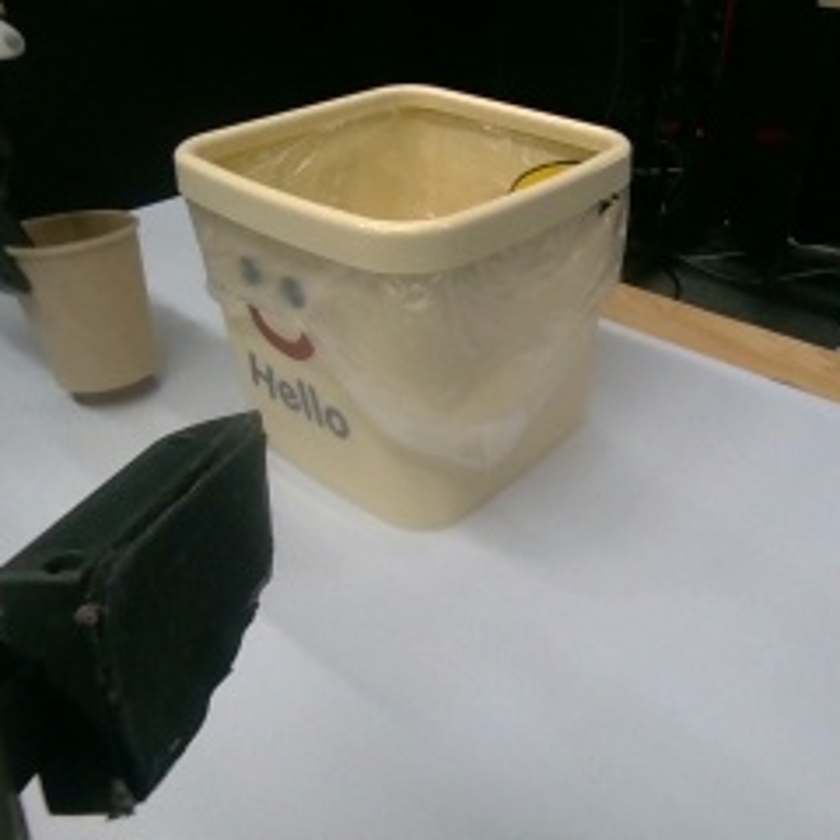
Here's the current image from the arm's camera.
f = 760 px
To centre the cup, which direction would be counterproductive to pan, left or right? right
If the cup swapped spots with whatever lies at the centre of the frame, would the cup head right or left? right
